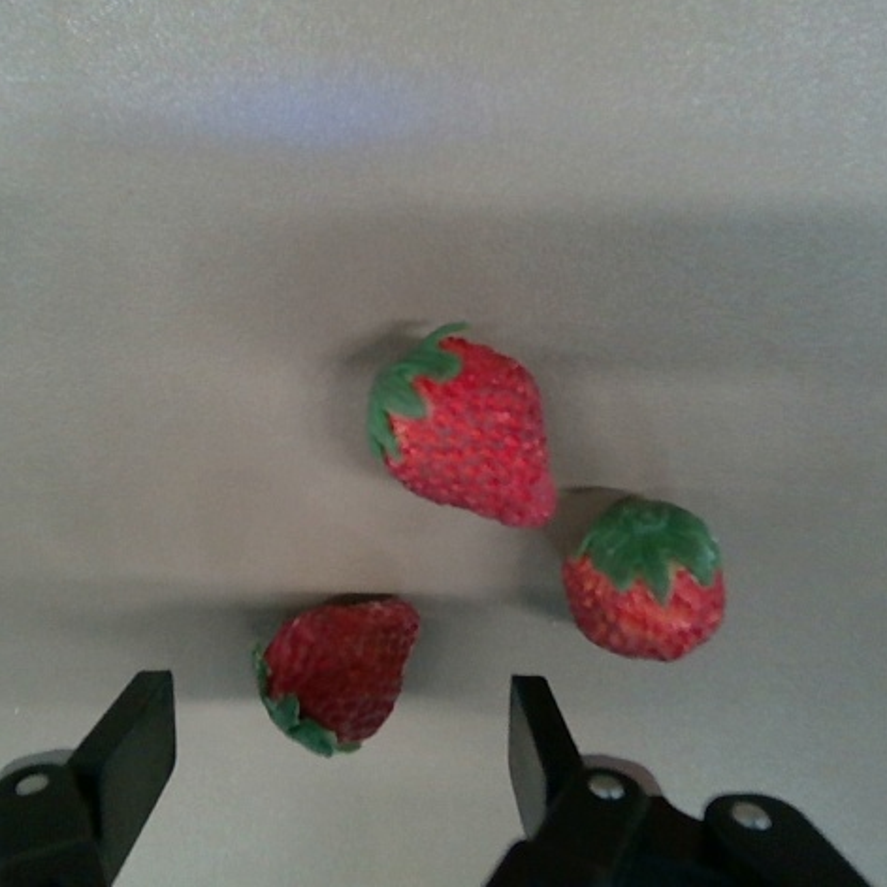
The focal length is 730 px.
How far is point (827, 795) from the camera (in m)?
0.194
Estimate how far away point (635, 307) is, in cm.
14.6
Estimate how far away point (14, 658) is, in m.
0.175
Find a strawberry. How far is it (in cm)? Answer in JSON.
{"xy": [454, 407], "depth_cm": 12.6}
